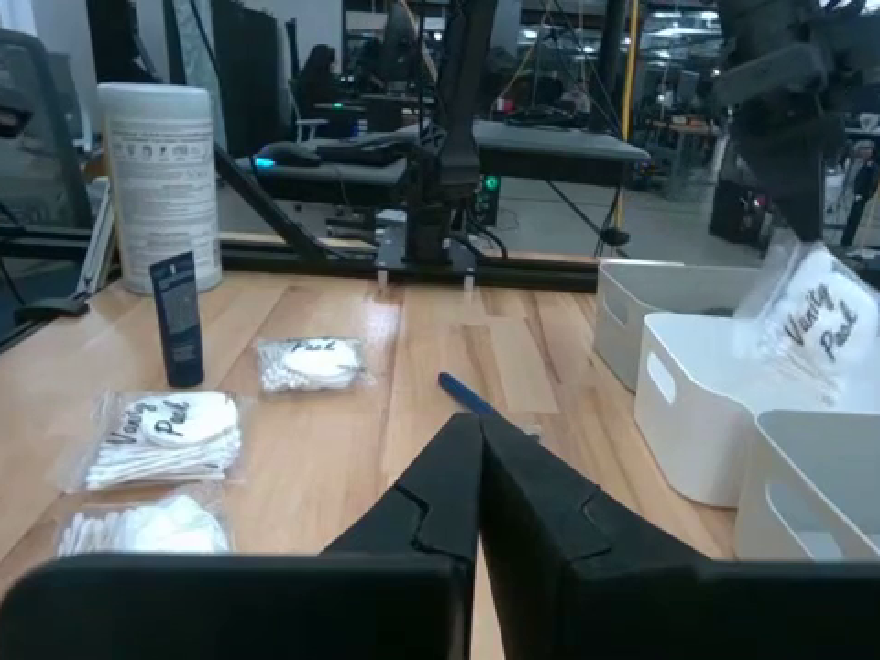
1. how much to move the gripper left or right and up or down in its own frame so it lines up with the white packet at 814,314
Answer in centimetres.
23.8 cm right / 6.6 cm down.
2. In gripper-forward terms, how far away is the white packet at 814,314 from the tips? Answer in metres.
0.266 m.
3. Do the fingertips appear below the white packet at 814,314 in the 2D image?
Yes.
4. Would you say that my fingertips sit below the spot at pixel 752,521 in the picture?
No.
